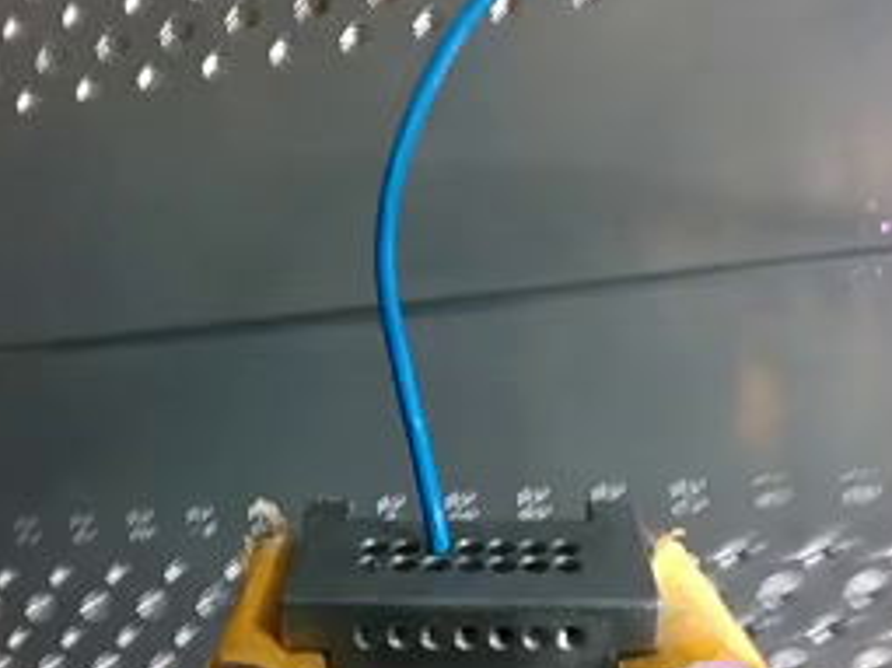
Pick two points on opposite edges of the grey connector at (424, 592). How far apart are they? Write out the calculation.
Actual size ≈ 4.0 cm
Endpoints: (285, 592), (655, 592)
Size in the image = 655 − 285 = 370 px
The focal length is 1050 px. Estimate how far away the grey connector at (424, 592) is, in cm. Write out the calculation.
Distance = focal length × actual size ÷ size in the image = 1050 × 4.0 ÷ 370 = 11.4 cm
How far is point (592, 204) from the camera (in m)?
0.257
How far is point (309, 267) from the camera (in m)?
0.281
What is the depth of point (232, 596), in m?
0.306
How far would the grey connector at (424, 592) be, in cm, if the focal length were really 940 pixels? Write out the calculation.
Distance = focal length × actual size ÷ size in the image = 940 × 4.0 ÷ 370 = 10.2 cm
